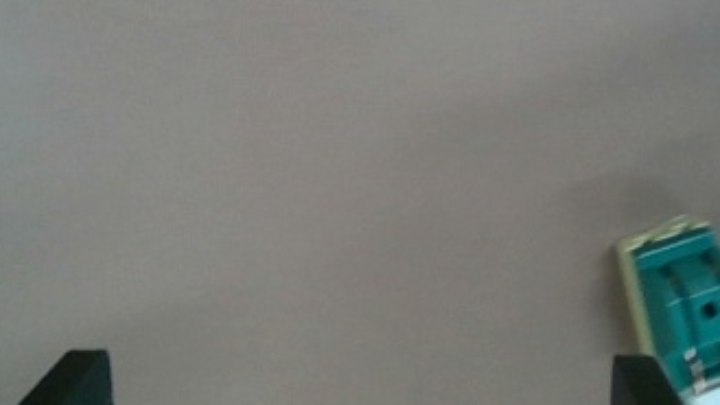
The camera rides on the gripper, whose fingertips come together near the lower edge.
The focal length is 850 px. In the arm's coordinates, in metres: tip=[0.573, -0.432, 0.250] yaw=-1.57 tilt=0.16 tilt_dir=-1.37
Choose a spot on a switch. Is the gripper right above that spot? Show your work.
Switch: at (697, 331)
Going straight down, the gripper lands at: (309, 180)
Offset right in the picture ~ 0.182 m
Offset up in the picture ~ -0.076 m
Picture right, in the arm's axes = (cos(yaw), sin(yaw)) = (cos(-1.57), sin(-1.57)) = (0.001, -1.000)
Picture up, in the arm's axes = (-sin(yaw), cos(yaw)) = (1.000, 0.001)
Move = offset right * picture right + offset up * picture up = 0.182 * (0.001, -1.000) + (-0.076) * (1.000, 0.001) = (-0.076, -0.182) m
Target = tip + move = (0.573, -0.432) + (-0.076, -0.182) = (0.497, -0.614) m
Length of the move = sqrt((-0.076)**2 + (-0.182)**2) = 0.197 m
Lined up (within 0.02 m)? 0.197 >= 0.02, so no
